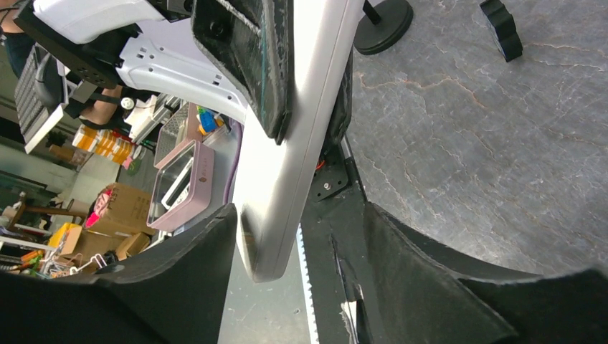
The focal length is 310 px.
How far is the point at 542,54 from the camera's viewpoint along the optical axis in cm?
35.6

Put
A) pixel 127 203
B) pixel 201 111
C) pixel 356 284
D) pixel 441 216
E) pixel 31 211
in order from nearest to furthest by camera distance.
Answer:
pixel 441 216, pixel 356 284, pixel 201 111, pixel 127 203, pixel 31 211

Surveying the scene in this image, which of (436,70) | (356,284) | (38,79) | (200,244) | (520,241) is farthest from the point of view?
(38,79)

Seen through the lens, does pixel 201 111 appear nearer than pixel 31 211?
Yes

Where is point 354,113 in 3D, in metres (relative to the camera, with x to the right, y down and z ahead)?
(0.088, -0.099, 0.523)

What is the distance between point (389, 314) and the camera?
0.349ft

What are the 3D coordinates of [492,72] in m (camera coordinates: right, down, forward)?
(0.239, -0.127, 0.388)

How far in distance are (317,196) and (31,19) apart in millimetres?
406

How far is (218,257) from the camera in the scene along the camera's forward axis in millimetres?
115

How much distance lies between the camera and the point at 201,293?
0.096 m

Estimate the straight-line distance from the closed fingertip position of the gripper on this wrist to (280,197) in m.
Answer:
0.037

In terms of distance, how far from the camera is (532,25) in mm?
378

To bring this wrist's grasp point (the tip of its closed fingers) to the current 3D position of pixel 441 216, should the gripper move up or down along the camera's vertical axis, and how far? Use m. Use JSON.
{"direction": "down", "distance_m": 0.034}

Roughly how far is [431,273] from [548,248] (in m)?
0.291

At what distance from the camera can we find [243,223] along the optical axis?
0.477ft

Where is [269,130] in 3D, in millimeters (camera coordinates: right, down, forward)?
(-11, -14, 102)

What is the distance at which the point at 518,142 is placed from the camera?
335mm

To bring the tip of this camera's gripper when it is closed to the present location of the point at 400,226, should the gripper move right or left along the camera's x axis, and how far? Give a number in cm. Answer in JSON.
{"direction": "right", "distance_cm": 3.5}

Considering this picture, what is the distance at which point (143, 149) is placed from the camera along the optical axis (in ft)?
13.251

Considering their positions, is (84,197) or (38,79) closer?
(38,79)

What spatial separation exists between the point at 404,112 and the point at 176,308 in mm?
436

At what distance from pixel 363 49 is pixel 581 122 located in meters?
0.346

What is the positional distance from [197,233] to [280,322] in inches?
15.43

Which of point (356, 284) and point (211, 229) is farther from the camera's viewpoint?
point (356, 284)

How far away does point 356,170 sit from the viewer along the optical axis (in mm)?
470

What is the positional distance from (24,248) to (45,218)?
5.885 feet

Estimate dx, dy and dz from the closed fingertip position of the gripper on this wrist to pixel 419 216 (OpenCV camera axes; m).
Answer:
(0.143, 0.036, 0.225)
